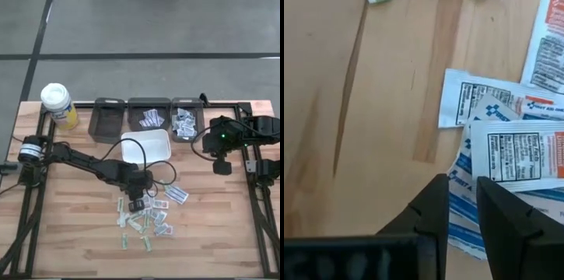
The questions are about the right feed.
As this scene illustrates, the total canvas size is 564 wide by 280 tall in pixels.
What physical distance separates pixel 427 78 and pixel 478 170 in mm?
49

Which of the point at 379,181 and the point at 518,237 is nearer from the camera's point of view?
the point at 518,237

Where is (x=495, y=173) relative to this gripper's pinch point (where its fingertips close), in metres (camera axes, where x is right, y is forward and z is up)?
(0.014, 0.005, 0.005)

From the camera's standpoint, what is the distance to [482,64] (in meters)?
0.121

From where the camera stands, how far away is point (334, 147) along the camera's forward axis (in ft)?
0.379

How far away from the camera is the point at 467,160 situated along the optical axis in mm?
116

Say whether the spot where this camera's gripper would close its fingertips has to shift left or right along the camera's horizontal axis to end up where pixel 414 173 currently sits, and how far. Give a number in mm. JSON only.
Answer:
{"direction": "left", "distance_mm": 23}

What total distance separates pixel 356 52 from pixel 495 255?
0.332 feet

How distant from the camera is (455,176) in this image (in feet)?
0.381

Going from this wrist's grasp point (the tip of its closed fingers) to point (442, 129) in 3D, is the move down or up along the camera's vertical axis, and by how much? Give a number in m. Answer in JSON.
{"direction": "up", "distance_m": 0.025}

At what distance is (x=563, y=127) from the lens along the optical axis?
0.388ft

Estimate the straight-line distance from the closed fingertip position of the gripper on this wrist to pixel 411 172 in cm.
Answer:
2.6

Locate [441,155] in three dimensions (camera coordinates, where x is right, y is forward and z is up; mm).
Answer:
(8, 118, -7)

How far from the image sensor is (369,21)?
11.8cm

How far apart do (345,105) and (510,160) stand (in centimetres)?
8.0

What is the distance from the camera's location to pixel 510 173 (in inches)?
4.46

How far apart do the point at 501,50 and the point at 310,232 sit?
12.3cm

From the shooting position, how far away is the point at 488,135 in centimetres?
11.6

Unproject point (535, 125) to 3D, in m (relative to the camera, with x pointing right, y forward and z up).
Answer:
(0.054, 0.117, 0.007)

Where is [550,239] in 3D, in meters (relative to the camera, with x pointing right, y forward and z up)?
(0.029, 0.056, -0.023)

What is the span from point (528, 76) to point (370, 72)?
0.075 metres

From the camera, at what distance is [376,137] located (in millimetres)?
117

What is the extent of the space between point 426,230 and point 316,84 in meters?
0.086
